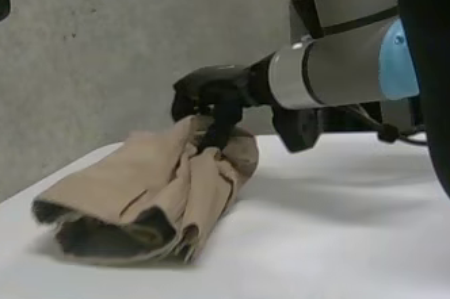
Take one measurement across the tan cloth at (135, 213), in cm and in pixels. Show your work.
True span ≈ 24.8 cm
Edges: (69, 256), (254, 138)
Span in pixels = √((254 - 69)² + (256 - 138)²) = 219 px
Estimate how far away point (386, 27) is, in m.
0.435
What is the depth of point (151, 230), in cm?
51.1
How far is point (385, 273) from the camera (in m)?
0.422
